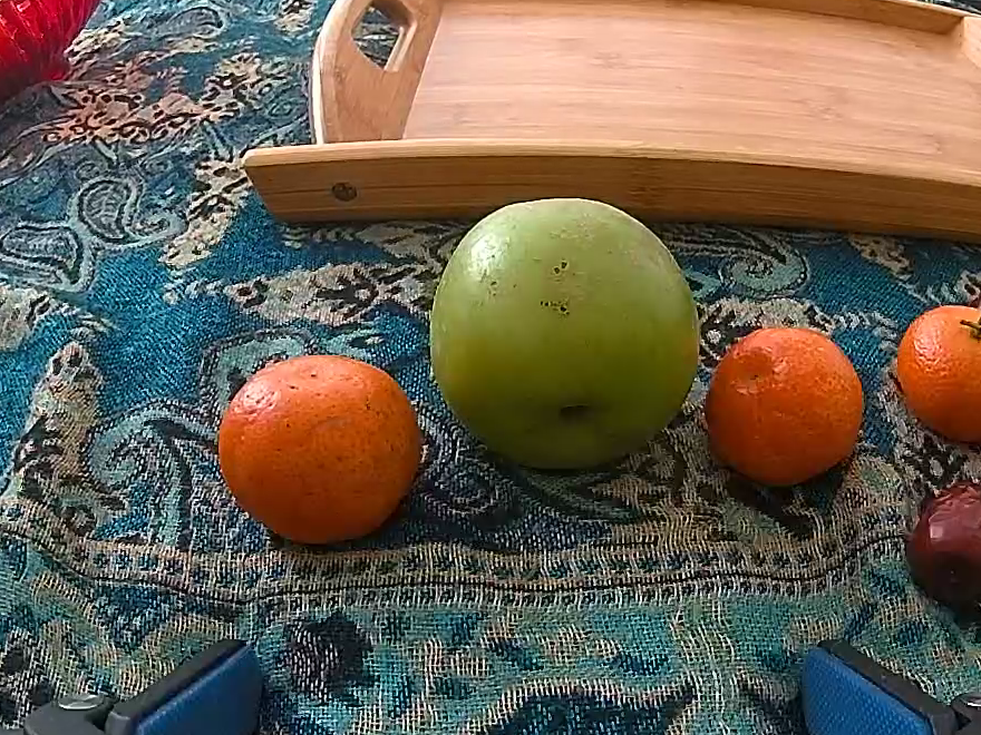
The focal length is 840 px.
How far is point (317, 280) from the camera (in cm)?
22.8
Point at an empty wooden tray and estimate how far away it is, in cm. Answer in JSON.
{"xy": [720, 82], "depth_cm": 32.2}
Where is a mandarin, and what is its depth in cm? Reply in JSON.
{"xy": [319, 447], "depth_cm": 14.9}
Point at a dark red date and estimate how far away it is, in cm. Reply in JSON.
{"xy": [960, 539], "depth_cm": 14.6}
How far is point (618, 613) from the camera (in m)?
0.15
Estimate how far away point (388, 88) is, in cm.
29.0
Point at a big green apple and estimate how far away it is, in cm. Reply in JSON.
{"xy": [564, 330], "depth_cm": 15.2}
